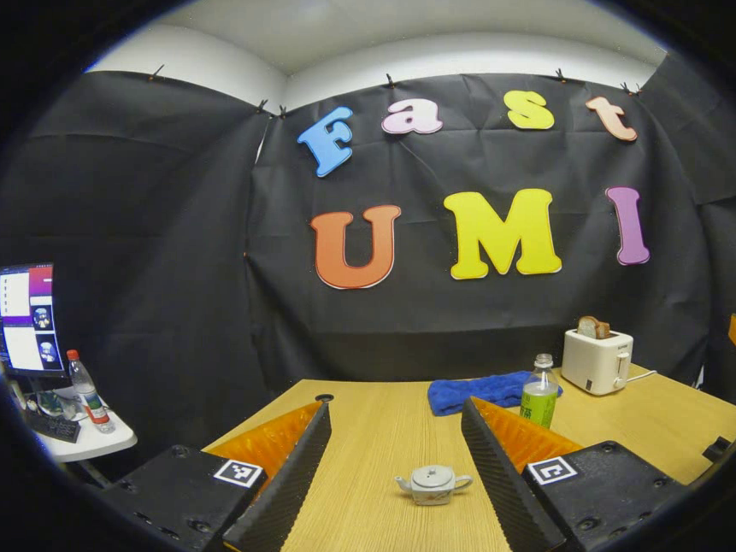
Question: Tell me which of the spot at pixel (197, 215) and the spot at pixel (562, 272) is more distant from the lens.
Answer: spot at pixel (197, 215)

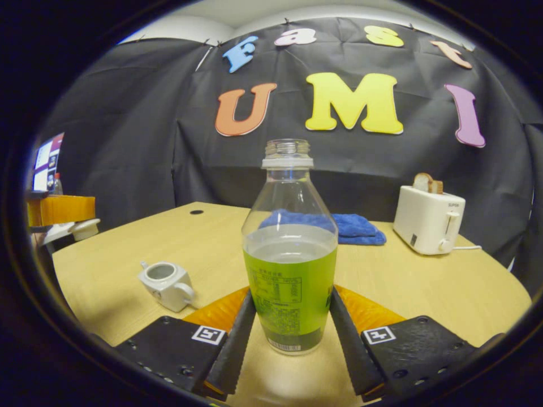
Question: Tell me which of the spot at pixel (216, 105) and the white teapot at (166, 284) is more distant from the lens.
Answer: spot at pixel (216, 105)

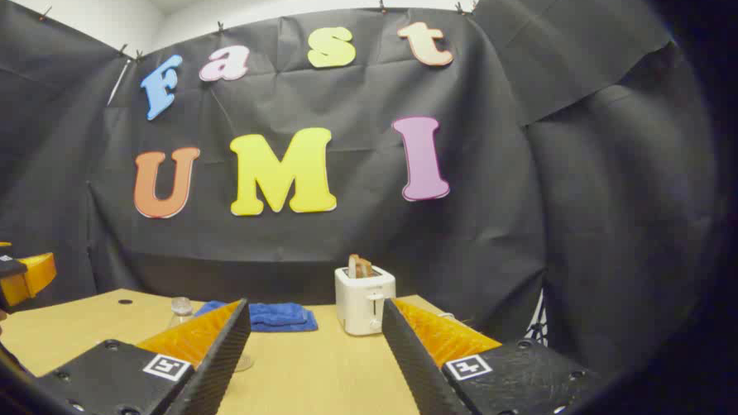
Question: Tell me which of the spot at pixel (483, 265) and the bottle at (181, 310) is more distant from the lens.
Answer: spot at pixel (483, 265)

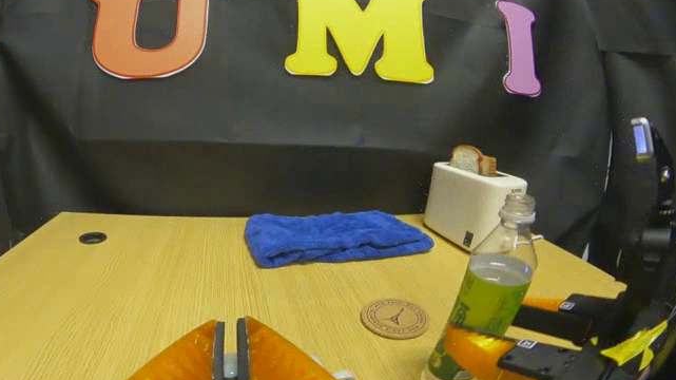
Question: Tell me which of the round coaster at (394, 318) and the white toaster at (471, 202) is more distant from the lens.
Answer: white toaster

